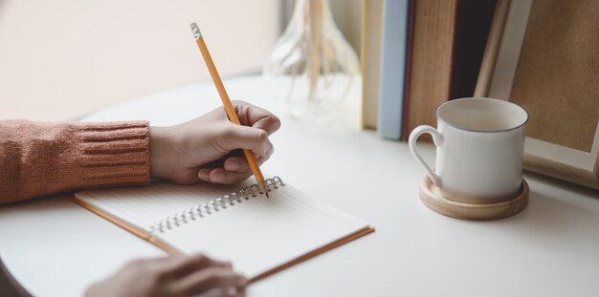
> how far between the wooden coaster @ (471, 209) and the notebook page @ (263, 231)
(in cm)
Approximately 19.0 cm
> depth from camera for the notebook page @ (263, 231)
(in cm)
Approximately 88.0 cm
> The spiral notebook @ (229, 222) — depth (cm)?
Approximately 89.3 cm
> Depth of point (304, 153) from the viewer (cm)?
Approximately 106.7 cm
